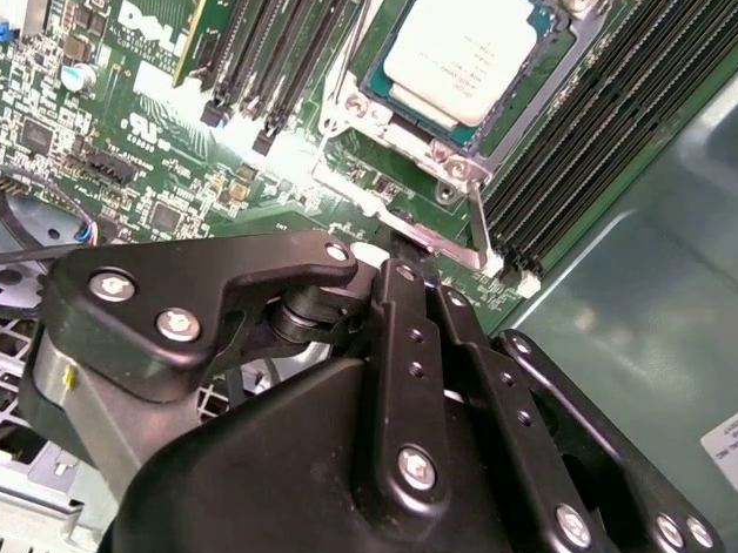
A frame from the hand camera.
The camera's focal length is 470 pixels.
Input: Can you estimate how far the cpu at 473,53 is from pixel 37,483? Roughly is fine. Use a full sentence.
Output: The real-world distance between pixel 37,483 and the cpu at 473,53 is approximately 0.23 m.
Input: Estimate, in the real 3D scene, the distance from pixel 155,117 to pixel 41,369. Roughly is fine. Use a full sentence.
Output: A straight line from pixel 155,117 to pixel 41,369 would be 0.14 m long.
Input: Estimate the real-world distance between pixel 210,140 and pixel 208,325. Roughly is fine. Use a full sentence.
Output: The direct distance between pixel 210,140 and pixel 208,325 works out to 0.14 m.
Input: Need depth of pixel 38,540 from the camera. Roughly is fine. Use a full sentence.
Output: Pixel 38,540 sits 0.20 m from the camera.
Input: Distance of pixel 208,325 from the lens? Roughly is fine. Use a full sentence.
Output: The camera sees pixel 208,325 at a depth of 0.07 m.
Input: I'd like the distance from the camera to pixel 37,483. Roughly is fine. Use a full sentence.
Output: In this image, the depth of pixel 37,483 is roughly 0.18 m.
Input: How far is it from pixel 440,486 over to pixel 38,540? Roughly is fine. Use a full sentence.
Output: Pixel 38,540 lies at a distance from pixel 440,486 of about 0.22 m.
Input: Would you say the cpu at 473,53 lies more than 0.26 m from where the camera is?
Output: No.
